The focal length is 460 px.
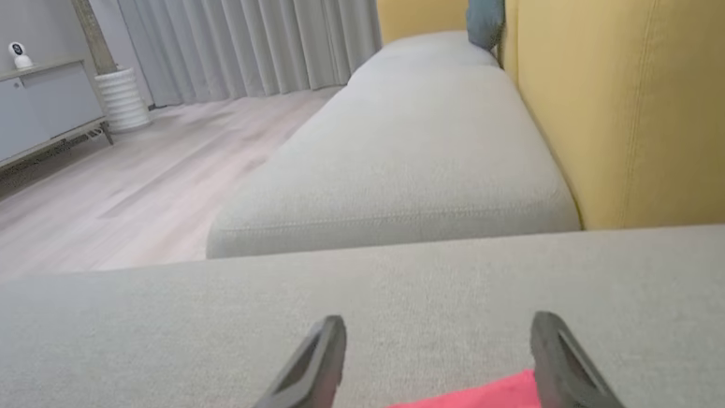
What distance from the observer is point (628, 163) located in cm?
52.4

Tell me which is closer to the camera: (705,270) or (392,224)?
(705,270)

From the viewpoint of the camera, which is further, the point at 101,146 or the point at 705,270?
the point at 101,146

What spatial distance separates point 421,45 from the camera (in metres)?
2.267

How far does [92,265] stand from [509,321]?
5.010 ft

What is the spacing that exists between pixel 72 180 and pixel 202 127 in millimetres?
880

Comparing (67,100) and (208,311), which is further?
(67,100)

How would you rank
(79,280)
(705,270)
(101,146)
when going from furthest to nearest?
(101,146) > (79,280) > (705,270)

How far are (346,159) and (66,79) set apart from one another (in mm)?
2722

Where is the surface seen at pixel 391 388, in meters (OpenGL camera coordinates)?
(0.017, -0.115, -0.276)

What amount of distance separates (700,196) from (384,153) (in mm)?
469

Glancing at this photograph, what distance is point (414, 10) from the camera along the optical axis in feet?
9.094

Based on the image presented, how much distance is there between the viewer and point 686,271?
0.337 meters

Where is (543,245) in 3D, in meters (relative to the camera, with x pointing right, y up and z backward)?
(0.172, -0.038, -0.420)

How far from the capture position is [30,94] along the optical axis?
2.659m

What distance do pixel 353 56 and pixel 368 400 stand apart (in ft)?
12.353

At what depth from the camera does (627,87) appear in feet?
1.652

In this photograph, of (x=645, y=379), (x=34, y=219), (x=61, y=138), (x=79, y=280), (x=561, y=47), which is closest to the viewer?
(x=645, y=379)

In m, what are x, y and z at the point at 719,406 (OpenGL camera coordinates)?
(0.198, -0.110, -0.214)

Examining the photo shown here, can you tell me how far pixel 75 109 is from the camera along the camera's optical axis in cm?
294.8

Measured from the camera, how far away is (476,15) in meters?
1.846

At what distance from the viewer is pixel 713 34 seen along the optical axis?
1.443 feet

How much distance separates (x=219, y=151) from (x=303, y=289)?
90.87 inches
